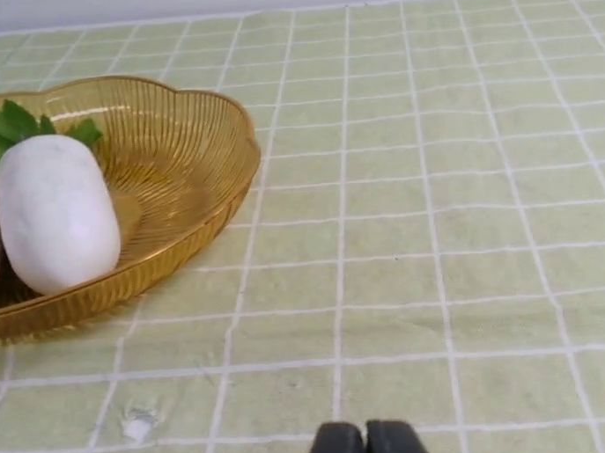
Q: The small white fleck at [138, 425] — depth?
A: The depth is 32.1 cm.
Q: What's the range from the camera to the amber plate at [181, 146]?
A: Maybe 51.0 cm.
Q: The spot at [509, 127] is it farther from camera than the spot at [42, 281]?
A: Yes.
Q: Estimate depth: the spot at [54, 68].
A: The spot at [54, 68] sits about 68.9 cm away.
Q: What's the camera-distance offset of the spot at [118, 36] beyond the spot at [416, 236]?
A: 33.0 cm.
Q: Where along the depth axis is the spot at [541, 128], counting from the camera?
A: The camera is 49.8 cm from the spot at [541, 128].
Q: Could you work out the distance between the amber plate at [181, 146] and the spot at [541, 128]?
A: About 22.5 cm.
